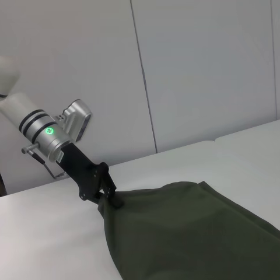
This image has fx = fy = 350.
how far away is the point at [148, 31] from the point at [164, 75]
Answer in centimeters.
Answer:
Around 11.8 centimeters, point to point.
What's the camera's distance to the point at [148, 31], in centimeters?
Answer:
89.3 centimeters or so.
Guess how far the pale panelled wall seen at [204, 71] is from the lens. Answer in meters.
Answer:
0.959 meters or so.
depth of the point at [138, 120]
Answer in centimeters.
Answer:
The depth is 96.3 centimeters.
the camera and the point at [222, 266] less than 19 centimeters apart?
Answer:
No
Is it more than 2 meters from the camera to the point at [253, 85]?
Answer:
No
